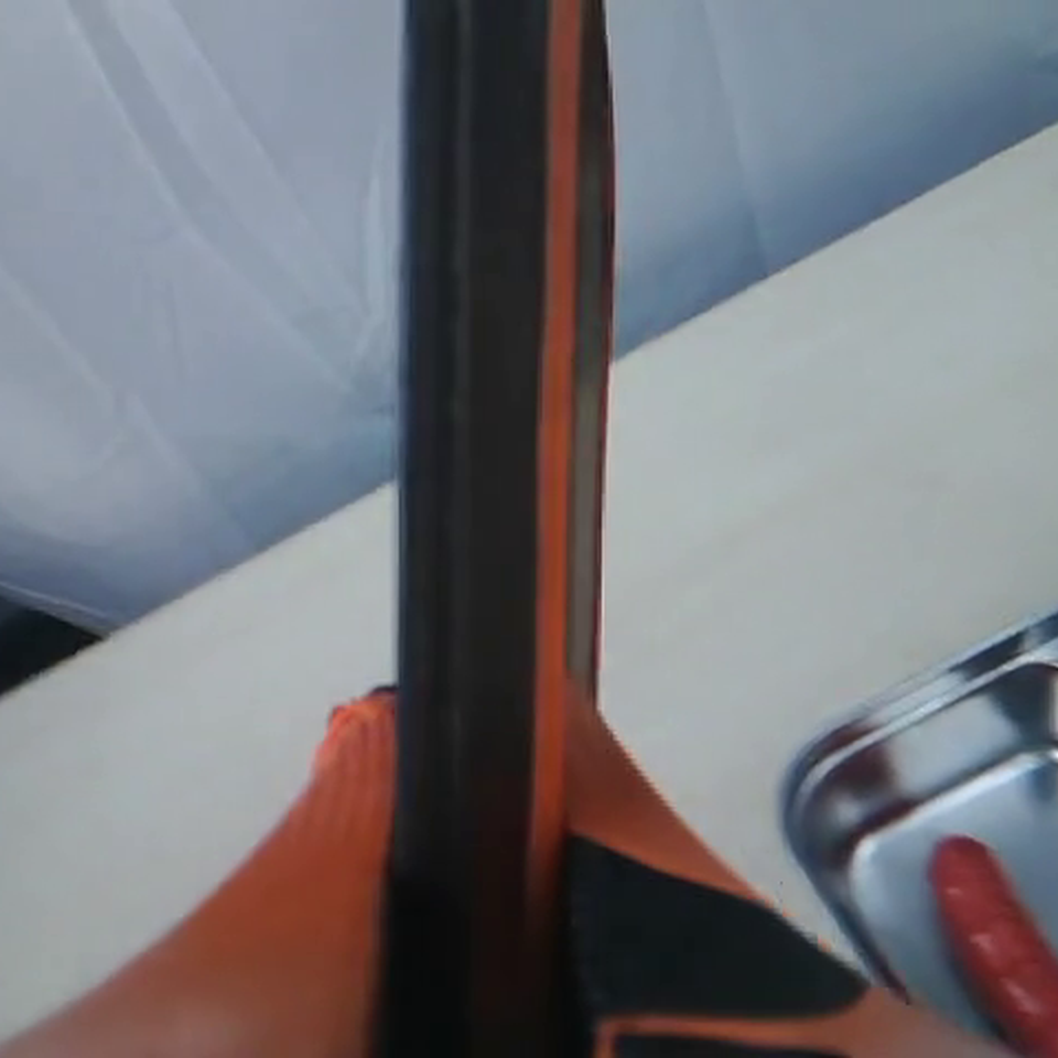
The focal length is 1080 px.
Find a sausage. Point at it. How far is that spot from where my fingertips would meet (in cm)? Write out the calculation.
Where the fingertips would meet: at (477, 769), depth ≈ 12.0 cm
Sausage: at (1021, 981), depth ≈ 34.4 cm
Ahead = object depth - fingertip depth = 34.4 - 12.0 = 22.4 cm
Right of the fingertips ≈ 17.4 cm
Down from the fingertips ≈ 12.6 cm
Straight-line distance = √(ahead² + right² + down²) = √(22.4² + 17.4² + 12.6²) = 31.0 cm
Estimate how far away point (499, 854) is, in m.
0.073
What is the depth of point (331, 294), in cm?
64.8
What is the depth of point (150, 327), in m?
0.622
